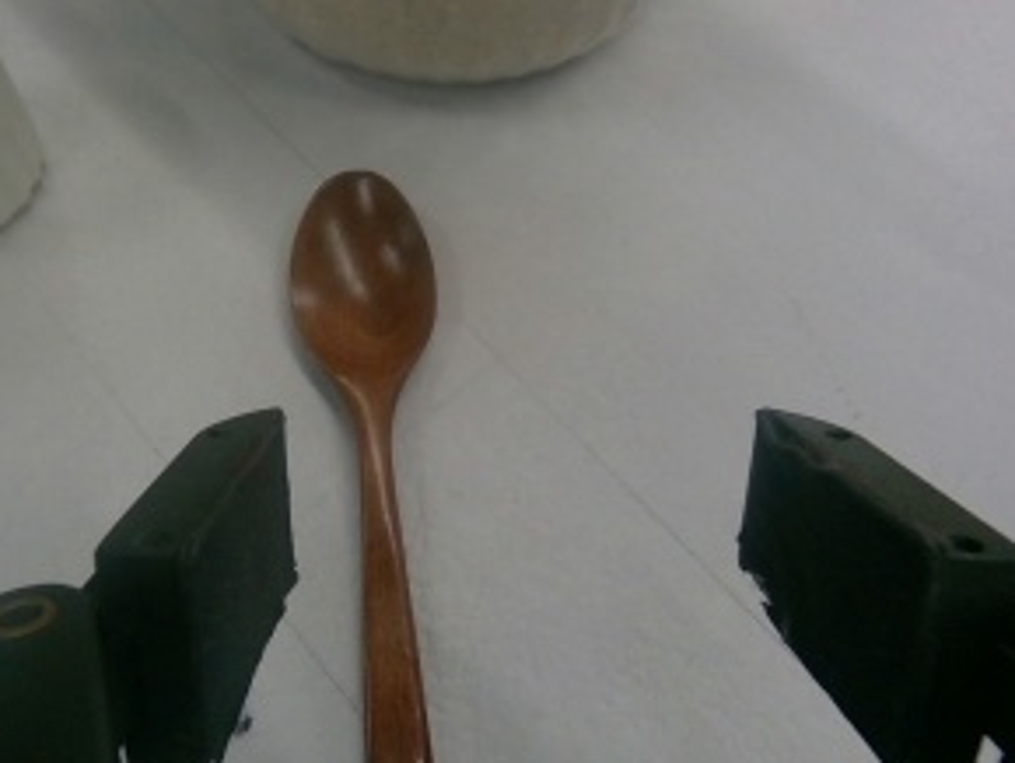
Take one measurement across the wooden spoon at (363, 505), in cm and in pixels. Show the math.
True size ≈ 15.7 cm
Edge pixels: (361, 173), (365, 757)
Size in pixels = √((365 − 361)² + (757 − 173)²) = 584 px
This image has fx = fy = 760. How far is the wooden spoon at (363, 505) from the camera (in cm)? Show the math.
Depth = focal length × true size / size in pixels = 760 × 15.7 / 584 = 20.4 cm
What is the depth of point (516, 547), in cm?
20.5
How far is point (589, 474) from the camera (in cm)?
21.4
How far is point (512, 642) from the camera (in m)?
0.195
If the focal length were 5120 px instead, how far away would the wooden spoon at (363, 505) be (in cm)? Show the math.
Depth = focal length × true size / size in pixels = 5120 × 15.7 / 584 = 137.6 cm
